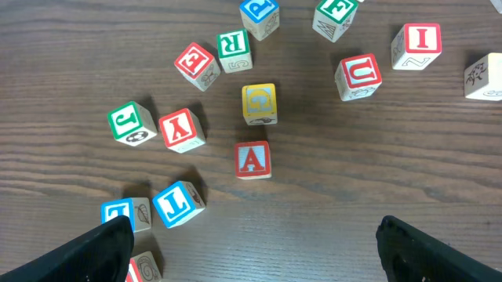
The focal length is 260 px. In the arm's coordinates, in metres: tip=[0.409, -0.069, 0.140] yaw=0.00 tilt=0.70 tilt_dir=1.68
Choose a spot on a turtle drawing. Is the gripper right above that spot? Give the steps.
Turtle drawing: pixel (474, 75)
Spot straight below the gripper: (265, 214)
Error right in the picture ≈ 0.191 m
Error up in the picture ≈ 0.123 m
Picture right, in the arm's axes = (cos(yaw), sin(yaw)) = (cos(0.00), sin(0.00)) = (1.000, 0.000)
Picture up, in the arm's axes = (-sin(yaw), cos(yaw)) = (0.000, 1.000)
Move = error right × picture right + error up × picture up = 0.191 × (1.000, 0.000) + 0.123 × (0.000, 1.000) = (0.191, 0.123) m
Target = tip + move = (0.409, -0.069) + (0.191, 0.123) = (0.600, 0.054) m
Distance to move = √(0.191² + 0.123²) = 0.227 m
Lined up (within 0.02 m)? 0.227 ≥ 0.02, so no
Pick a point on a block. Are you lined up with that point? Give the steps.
Block: pixel (417, 45)
Spot straight below the gripper: (265, 214)
Error right in the picture ≈ 0.137 m
Error up in the picture ≈ 0.146 m
Picture right, in the arm's axes = (cos(yaw), sin(yaw)) = (cos(0.00), sin(0.00)) = (1.000, 0.000)
Picture up, in the arm's axes = (-sin(yaw), cos(yaw)) = (0.000, 1.000)
Move = error right × picture right + error up × picture up = 0.137 × (1.000, 0.000) + 0.146 × (0.000, 1.000) = (0.137, 0.146) m
Target = tip + move = (0.409, -0.069) + (0.137, 0.146) = (0.546, 0.077) m
Distance to move = √(0.137² + 0.146²) = 0.200 m
Lined up (within 0.02 m)? 0.200 ≥ 0.02, so no
